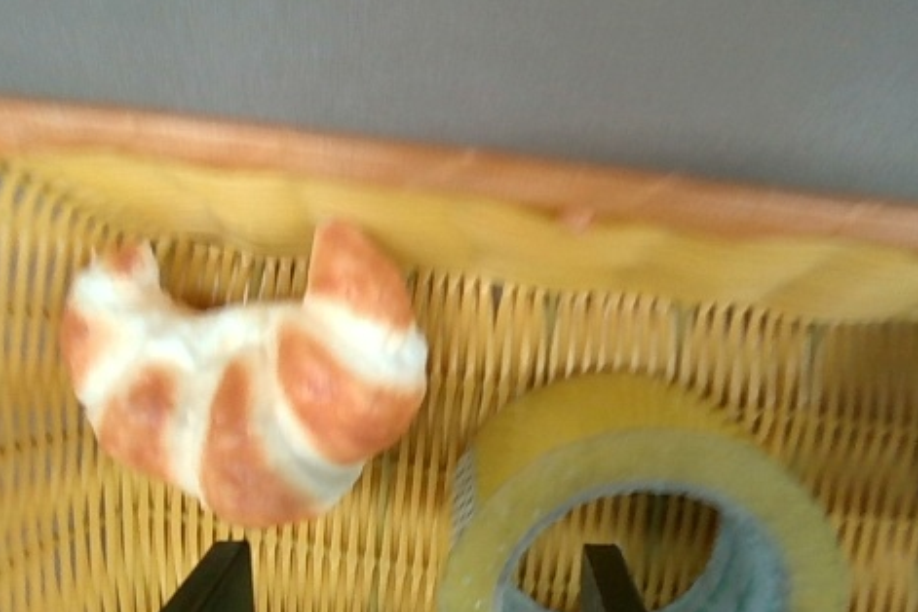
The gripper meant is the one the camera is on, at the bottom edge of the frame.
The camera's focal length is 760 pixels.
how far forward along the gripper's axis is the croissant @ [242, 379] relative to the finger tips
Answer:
about 40 mm
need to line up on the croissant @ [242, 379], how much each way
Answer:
left by 48 mm, then up by 43 mm
